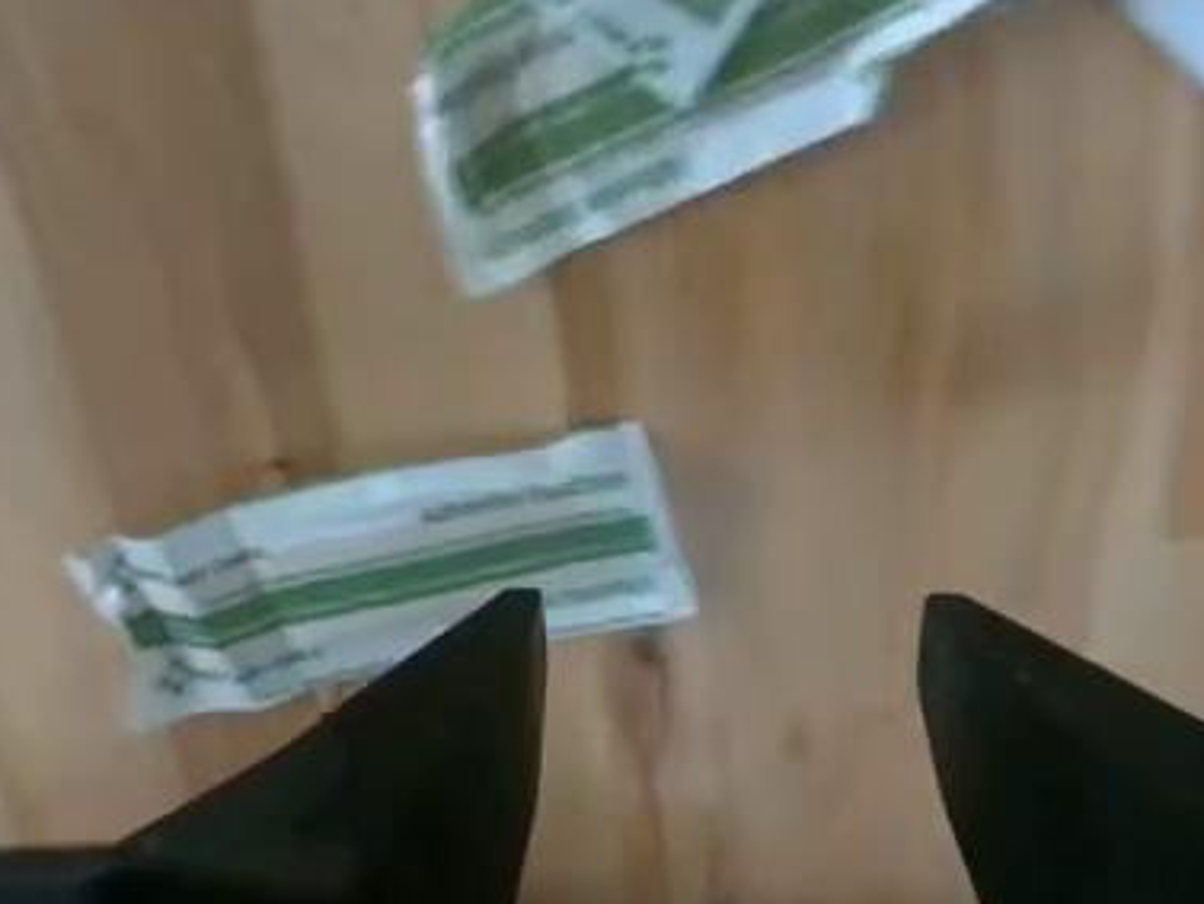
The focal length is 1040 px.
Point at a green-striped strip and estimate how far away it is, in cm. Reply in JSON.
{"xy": [416, 579], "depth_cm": 15.1}
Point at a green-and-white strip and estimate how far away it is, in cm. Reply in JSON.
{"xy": [276, 598], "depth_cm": 15.1}
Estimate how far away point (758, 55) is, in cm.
12.5
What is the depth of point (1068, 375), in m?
0.14
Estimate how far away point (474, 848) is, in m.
0.08
